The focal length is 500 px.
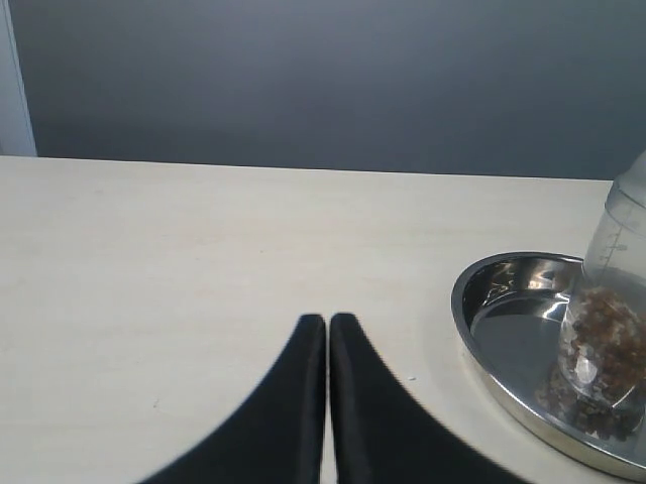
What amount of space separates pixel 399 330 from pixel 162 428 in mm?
205

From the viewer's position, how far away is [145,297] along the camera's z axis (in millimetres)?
434

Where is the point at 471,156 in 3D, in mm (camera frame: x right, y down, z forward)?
(328, -137, 1085)

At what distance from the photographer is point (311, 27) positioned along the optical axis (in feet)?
2.962

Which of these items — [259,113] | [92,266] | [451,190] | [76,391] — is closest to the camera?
[76,391]

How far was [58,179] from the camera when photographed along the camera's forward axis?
620 millimetres

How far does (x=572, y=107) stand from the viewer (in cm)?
105.9

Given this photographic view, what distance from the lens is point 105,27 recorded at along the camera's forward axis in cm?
86.3

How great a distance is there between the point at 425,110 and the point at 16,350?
841mm

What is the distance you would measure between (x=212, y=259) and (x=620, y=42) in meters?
0.954

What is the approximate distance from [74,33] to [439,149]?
2.387 feet

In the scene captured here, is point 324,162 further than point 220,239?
Yes

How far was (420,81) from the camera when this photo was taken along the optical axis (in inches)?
38.60

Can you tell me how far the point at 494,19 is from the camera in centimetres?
93.9

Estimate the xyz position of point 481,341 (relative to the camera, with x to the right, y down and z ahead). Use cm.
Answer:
(13.8, 10.5, 43.0)

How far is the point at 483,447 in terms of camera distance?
335 mm

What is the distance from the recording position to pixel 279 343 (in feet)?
1.314

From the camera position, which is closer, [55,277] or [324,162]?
[55,277]

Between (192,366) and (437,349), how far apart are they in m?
0.198

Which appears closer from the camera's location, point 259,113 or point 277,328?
point 277,328

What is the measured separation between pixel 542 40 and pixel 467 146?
9.54 inches

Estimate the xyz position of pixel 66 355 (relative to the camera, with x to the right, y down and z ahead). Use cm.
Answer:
(-18.7, 10.0, 36.9)

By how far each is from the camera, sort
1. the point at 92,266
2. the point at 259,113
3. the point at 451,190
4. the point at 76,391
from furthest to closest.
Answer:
the point at 259,113
the point at 451,190
the point at 92,266
the point at 76,391
